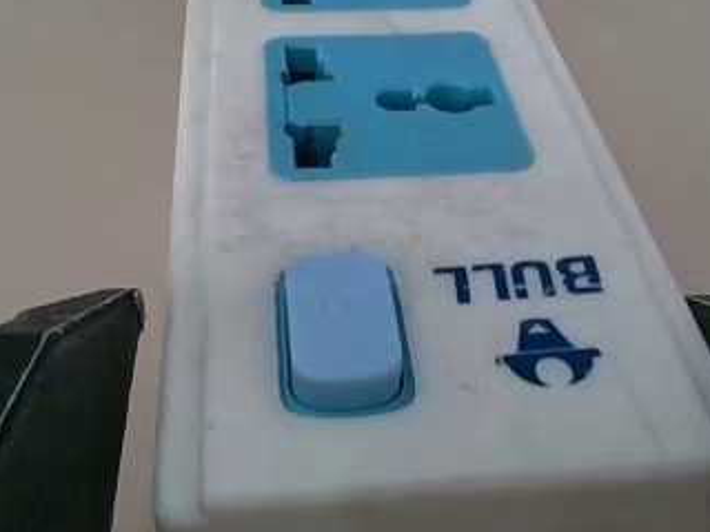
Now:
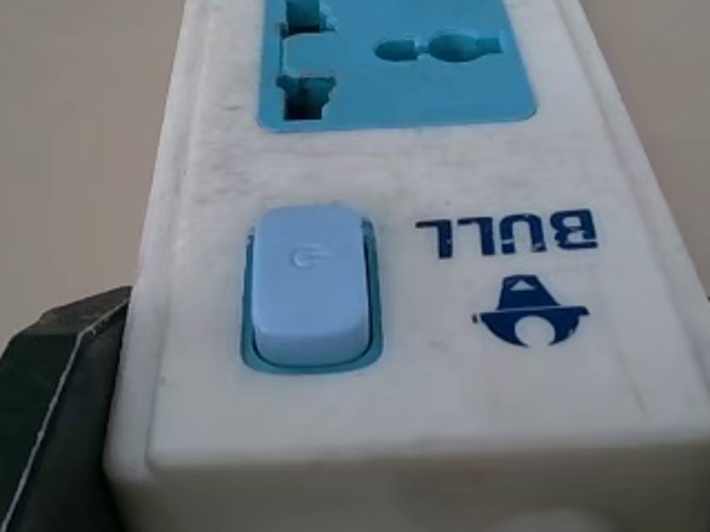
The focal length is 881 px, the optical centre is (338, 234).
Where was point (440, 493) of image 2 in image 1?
moved
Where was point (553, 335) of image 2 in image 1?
moved
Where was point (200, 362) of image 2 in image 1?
moved
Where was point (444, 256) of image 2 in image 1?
moved
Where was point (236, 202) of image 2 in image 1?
moved
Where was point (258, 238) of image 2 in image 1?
moved
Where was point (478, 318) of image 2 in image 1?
moved
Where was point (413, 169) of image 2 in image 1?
moved
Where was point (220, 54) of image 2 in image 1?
moved
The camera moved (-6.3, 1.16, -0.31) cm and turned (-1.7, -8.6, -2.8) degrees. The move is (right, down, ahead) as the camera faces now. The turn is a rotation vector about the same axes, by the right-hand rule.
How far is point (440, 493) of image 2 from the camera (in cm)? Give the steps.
In image 1: it moved, so can't triangulate
Estimated depth ≈ 7.2 cm
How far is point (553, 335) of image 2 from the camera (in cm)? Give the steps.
In image 1: it moved, so can't triangulate
Estimated depth ≈ 7.7 cm
